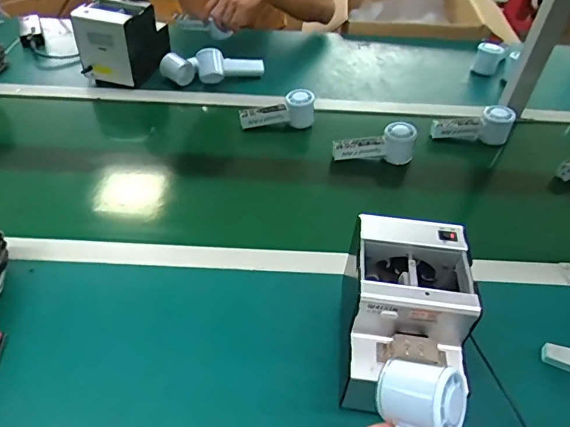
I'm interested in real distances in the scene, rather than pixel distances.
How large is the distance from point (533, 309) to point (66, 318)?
0.638m

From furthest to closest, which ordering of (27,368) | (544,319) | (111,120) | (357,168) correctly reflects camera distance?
(111,120) > (357,168) > (544,319) > (27,368)

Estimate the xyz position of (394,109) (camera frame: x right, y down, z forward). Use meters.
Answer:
(0.230, -0.220, 0.983)

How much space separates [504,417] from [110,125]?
0.935 m

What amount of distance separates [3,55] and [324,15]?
0.786 metres

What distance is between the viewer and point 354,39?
1235mm

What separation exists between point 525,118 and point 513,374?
2.047 ft

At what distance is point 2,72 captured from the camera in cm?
103.3

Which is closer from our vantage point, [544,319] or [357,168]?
[544,319]

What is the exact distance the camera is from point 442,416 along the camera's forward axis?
0.378m

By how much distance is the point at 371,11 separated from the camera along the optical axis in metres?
1.729

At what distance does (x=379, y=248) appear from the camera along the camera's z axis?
1.771ft

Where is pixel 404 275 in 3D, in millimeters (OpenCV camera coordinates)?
(139, 72, 542)

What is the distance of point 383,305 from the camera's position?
0.480 metres

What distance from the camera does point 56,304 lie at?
616 mm

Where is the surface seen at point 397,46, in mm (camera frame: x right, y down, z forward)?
(287, -426, 1193)

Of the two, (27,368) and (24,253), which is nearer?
(27,368)

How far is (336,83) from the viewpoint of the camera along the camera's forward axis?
1.058 meters

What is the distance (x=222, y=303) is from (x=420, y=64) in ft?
2.834

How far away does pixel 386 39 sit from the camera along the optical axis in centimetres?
121.6

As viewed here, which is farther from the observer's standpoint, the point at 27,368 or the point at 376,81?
the point at 376,81

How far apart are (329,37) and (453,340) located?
0.933 m

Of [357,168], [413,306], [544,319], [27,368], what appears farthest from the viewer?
[357,168]
